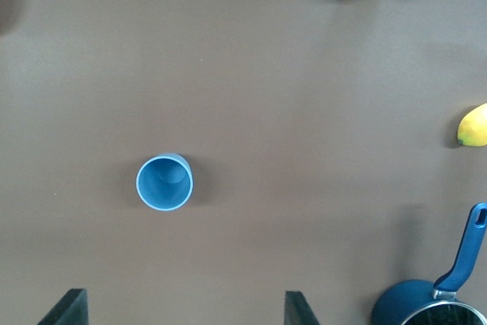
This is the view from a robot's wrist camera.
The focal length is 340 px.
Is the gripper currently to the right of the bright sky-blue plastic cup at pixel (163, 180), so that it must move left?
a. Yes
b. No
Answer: a
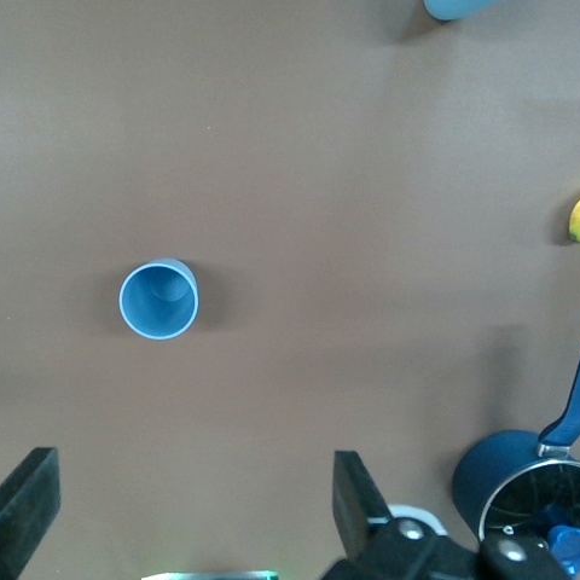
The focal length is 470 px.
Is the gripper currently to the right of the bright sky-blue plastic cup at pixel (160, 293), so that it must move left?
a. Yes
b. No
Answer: a
